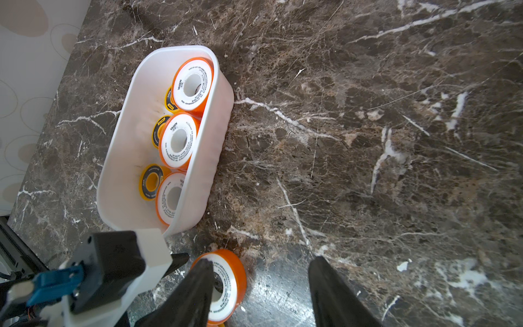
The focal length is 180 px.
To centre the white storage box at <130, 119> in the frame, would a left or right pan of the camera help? left
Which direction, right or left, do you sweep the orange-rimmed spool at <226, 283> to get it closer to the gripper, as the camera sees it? right
